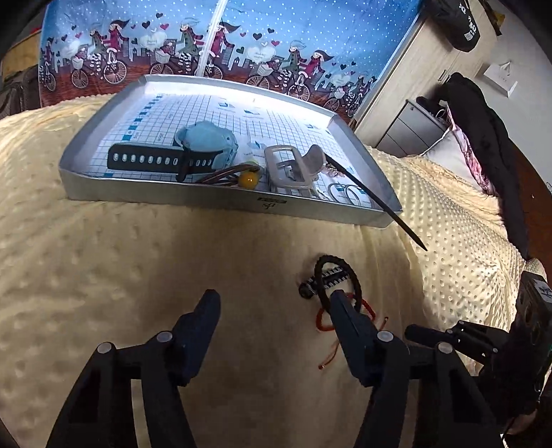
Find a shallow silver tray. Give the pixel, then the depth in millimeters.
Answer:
[222,200], 163 millimeters

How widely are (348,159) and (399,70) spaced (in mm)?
990

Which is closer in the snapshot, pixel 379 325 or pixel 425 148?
pixel 379 325

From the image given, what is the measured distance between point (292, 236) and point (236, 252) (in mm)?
52

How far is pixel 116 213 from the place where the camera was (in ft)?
0.437

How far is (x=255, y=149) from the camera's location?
24.3 cm

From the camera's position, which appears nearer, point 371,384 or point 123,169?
point 371,384

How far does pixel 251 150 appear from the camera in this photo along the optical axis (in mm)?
239

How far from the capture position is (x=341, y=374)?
125mm

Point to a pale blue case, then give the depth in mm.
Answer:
[208, 140], 164 mm

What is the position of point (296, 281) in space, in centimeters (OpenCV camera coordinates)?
(1.5, 4.3, 16.0)

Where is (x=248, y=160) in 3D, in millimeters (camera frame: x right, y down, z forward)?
(-29, -68, 226)

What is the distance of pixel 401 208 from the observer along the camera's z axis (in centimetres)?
22.7

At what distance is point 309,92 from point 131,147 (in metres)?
0.880

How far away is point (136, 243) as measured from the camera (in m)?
0.127

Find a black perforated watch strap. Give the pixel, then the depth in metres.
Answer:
(148,160), 0.115 metres

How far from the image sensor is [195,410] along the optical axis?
78mm

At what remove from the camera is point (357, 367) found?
6.5 cm

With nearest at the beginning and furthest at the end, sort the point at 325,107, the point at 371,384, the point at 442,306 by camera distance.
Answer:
the point at 371,384
the point at 442,306
the point at 325,107

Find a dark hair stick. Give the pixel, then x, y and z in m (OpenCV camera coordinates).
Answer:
[378, 199], at (0.107, -0.027, 0.211)

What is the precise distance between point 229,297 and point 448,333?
208 mm

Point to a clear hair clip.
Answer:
(290, 165)

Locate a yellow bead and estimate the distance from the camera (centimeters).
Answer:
(248, 181), 18.7 centimeters
